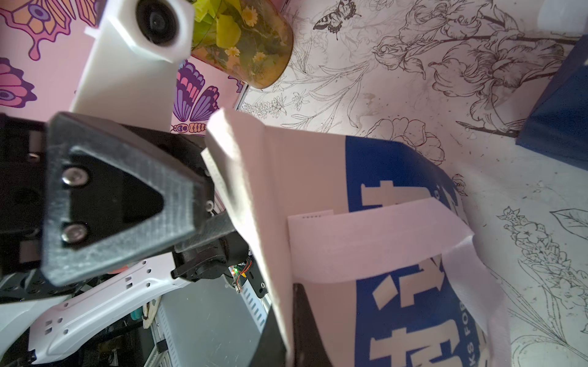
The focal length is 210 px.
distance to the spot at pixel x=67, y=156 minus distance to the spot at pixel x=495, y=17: -6.4 inches.
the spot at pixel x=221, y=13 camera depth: 12.0 inches.
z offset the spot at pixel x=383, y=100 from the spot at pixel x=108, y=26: 8.1 inches.
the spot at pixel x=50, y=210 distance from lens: 3.0 inches.
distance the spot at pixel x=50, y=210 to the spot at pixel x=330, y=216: 4.4 inches.
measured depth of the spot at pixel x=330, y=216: 4.0 inches.
